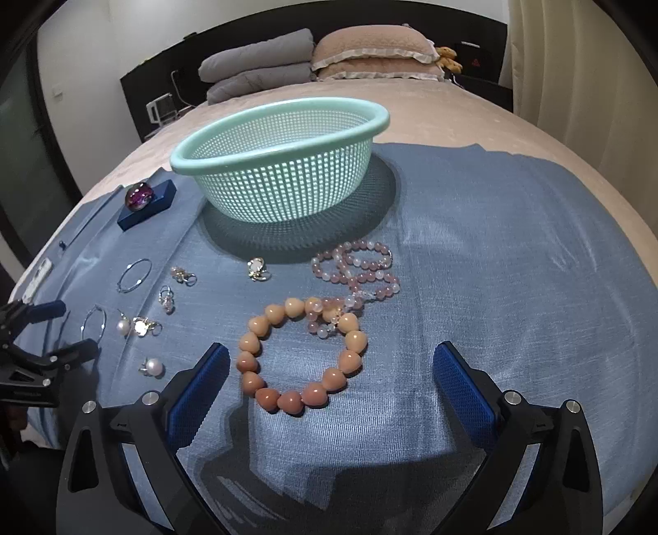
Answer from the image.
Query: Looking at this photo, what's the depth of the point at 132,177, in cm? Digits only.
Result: 42.0
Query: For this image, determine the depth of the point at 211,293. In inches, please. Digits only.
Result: 6.8
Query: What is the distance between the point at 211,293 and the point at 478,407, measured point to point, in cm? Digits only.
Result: 17.7
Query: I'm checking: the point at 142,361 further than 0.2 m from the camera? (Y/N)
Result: N
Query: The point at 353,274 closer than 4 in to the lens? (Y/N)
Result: N
